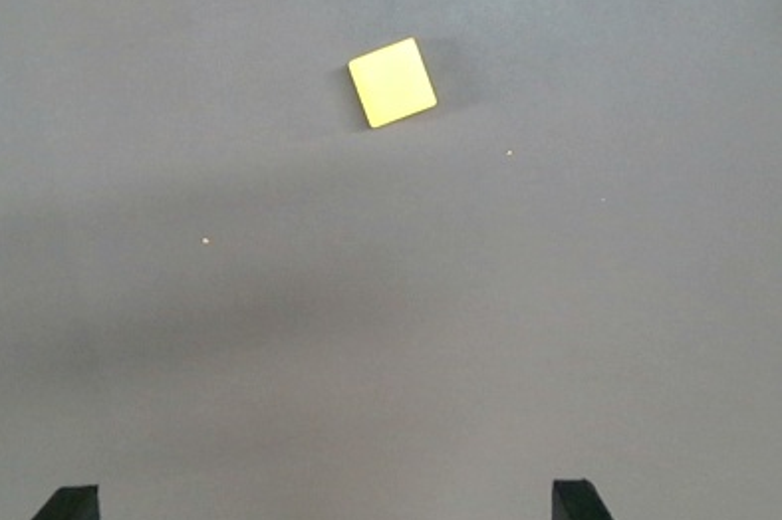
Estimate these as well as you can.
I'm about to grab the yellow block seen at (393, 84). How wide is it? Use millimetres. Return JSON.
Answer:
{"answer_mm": 47}
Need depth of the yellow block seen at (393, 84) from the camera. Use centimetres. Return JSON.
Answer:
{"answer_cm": 52.7}
